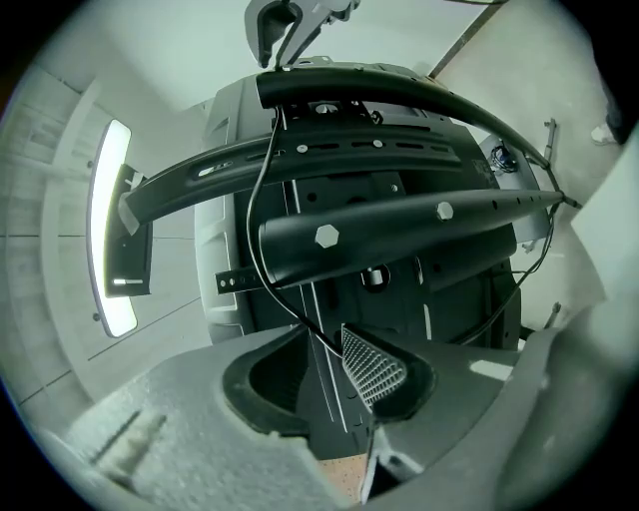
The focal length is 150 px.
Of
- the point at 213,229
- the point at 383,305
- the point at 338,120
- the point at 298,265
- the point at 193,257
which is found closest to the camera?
the point at 298,265

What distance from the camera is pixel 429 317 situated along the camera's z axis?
0.135 metres

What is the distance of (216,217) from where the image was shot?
0.245 m

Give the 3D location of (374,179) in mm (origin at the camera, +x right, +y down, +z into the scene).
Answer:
(58, -80, 150)

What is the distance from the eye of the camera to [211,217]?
9.79 inches

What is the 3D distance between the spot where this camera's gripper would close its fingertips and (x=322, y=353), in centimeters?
5.6

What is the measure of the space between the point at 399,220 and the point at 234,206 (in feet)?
0.849

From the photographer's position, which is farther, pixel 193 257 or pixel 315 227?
pixel 193 257

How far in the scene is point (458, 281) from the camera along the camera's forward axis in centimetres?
19.8

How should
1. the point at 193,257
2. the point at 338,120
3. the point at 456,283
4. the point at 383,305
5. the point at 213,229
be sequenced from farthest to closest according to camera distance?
1. the point at 193,257
2. the point at 213,229
3. the point at 456,283
4. the point at 338,120
5. the point at 383,305

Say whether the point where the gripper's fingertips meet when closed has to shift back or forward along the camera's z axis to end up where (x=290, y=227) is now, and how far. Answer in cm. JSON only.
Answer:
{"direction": "back", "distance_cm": 2.0}

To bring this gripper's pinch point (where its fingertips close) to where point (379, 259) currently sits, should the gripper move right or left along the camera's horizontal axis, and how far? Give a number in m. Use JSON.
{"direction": "right", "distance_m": 0.031}

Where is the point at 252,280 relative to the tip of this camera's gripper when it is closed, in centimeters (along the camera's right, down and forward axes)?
(-10.1, -1.5, 7.9)

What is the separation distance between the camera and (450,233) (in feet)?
0.315

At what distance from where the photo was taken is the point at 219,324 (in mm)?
225

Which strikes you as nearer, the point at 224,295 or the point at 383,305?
the point at 383,305

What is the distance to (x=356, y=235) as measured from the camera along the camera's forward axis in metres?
0.088

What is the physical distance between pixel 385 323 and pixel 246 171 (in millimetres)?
211

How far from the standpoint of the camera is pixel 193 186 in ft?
0.435

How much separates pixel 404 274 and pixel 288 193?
0.152 metres

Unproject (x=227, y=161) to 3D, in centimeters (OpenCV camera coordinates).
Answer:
(-10.7, -10.4, 13.9)

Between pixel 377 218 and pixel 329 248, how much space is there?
38 mm

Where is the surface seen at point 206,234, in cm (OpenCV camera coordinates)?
(-22.3, -3.6, 24.9)

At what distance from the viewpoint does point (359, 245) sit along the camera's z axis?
0.293 ft

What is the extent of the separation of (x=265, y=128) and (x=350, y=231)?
0.345 meters

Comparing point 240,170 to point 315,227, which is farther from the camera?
point 240,170
